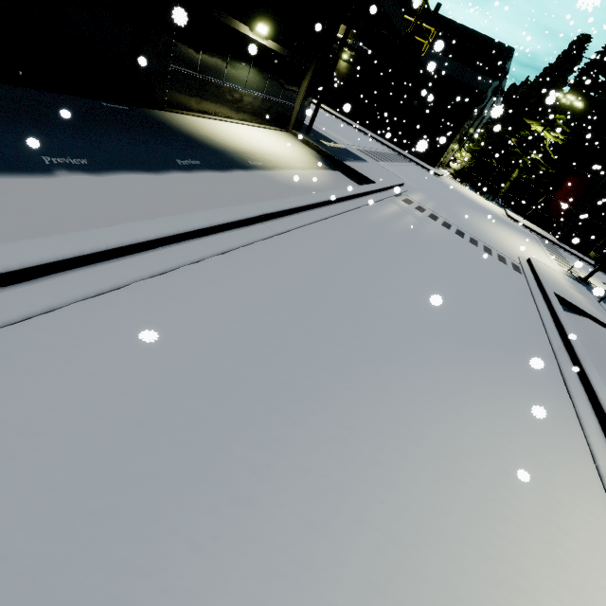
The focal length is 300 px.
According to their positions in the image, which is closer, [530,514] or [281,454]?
[281,454]

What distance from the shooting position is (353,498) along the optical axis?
9.07ft

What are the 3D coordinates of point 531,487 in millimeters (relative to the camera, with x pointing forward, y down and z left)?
(3795, 2307, -2864)

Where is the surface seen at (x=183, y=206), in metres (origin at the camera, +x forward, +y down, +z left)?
(5.80, -1.84, 2.29)

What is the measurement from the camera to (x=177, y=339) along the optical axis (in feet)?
10.7

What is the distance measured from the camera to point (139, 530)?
2.01m

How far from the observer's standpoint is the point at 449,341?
5754 mm

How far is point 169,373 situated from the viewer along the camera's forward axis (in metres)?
2.93

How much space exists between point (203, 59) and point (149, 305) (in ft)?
30.7

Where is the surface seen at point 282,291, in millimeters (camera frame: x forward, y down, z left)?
(4719, -184, 317)

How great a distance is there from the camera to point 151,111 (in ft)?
27.2

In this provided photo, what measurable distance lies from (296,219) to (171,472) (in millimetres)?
5669

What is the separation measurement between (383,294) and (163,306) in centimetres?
409

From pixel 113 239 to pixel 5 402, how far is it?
1.99 m

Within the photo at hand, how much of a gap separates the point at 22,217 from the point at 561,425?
8.72m

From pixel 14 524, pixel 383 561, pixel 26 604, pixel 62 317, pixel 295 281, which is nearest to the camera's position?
pixel 26 604

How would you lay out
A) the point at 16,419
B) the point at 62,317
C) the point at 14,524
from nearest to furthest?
the point at 14,524
the point at 16,419
the point at 62,317

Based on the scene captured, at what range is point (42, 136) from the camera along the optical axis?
496cm

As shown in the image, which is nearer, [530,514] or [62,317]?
[62,317]

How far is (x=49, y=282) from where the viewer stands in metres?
3.03

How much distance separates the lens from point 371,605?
224cm

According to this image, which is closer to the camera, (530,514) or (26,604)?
(26,604)

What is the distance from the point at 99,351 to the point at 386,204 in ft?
37.6
